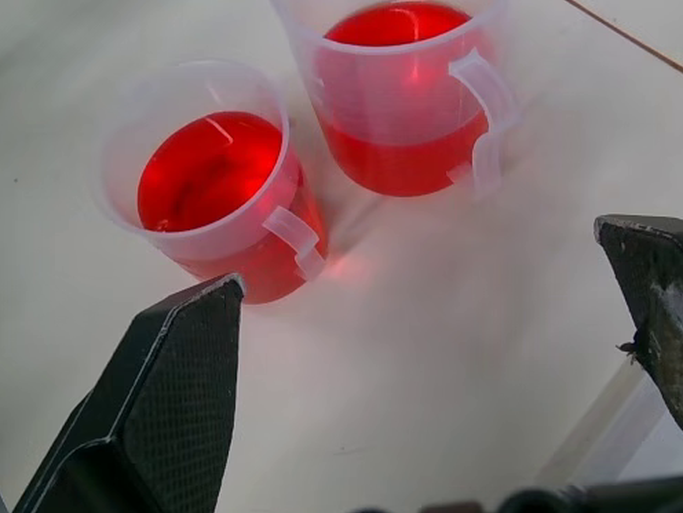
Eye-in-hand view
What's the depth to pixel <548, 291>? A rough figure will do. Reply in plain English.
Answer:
Seen from the camera, pixel <548, 291> lies at a depth of 9 in.
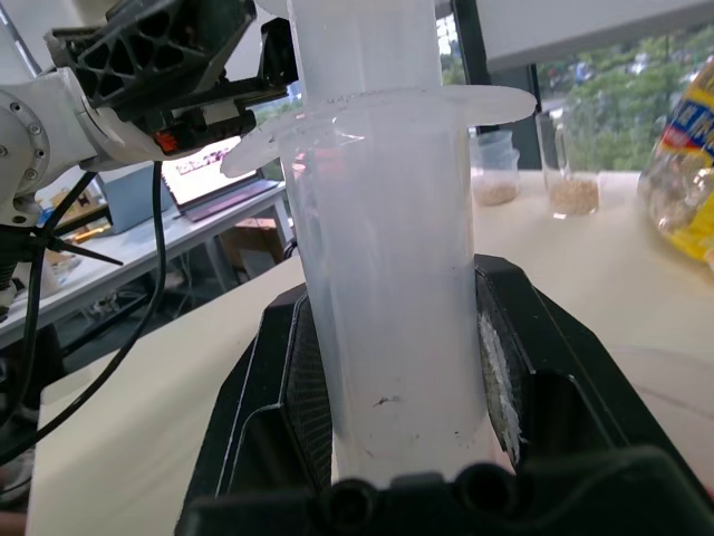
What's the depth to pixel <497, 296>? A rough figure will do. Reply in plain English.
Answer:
Seen from the camera, pixel <497, 296> lies at a depth of 3 in.
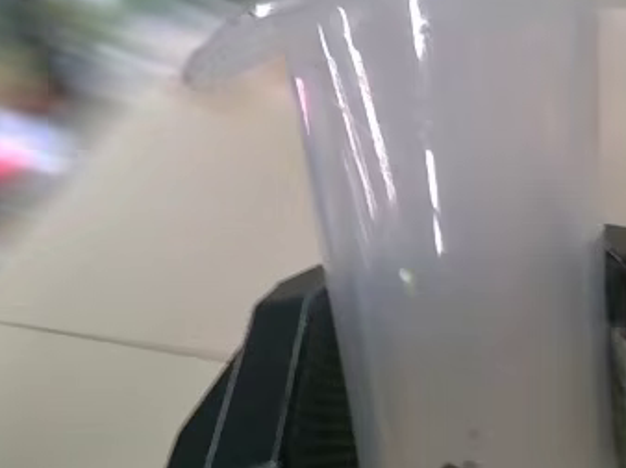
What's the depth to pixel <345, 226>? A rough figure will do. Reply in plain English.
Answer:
Seen from the camera, pixel <345, 226> lies at a depth of 3 in.
